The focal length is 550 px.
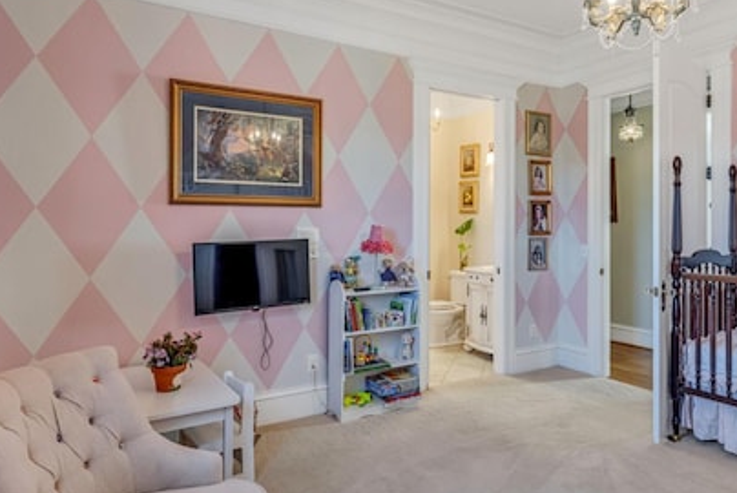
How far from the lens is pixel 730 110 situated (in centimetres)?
345

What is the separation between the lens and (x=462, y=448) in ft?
10.1

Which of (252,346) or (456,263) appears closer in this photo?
(252,346)

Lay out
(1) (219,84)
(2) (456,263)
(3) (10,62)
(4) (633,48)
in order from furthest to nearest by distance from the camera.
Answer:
1. (2) (456,263)
2. (4) (633,48)
3. (1) (219,84)
4. (3) (10,62)

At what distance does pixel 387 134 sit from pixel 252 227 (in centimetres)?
117

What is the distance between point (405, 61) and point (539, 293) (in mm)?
2254

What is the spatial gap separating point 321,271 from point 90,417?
1883 mm

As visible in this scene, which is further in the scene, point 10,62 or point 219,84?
point 219,84

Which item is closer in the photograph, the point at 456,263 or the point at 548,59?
the point at 548,59

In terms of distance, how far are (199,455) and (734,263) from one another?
10.8ft

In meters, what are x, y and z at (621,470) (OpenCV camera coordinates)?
(1.27, 1.11, 2.75)

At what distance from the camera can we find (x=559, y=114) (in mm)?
4703

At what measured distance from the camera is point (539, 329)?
4.73 meters

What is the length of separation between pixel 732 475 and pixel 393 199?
2498 mm

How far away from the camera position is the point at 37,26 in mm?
2819

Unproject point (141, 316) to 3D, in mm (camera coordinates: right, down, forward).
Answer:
(-1238, 379, 3134)

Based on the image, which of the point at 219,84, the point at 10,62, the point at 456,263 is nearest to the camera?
the point at 10,62

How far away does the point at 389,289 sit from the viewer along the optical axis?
369cm

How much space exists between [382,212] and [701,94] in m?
2.21

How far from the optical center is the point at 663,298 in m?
3.06

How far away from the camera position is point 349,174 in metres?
3.73

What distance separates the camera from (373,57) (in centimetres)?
379

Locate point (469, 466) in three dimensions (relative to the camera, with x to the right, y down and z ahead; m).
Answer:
(0.52, 1.12, 2.85)
